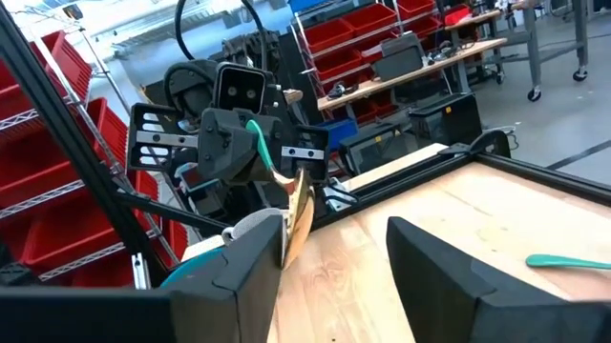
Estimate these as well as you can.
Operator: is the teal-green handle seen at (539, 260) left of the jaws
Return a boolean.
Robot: False
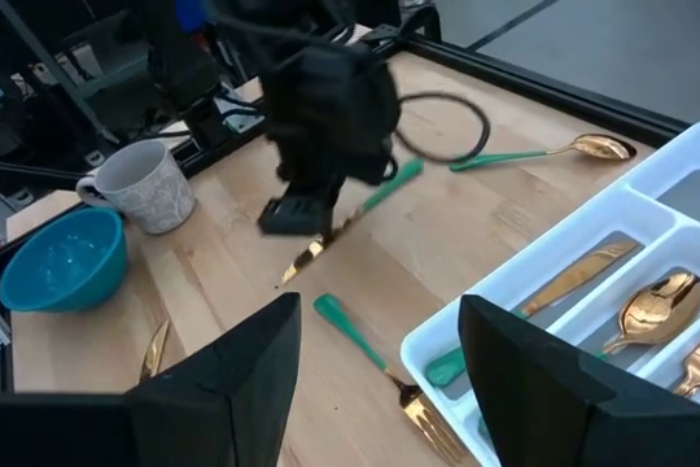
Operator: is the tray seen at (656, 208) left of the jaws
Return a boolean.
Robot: False
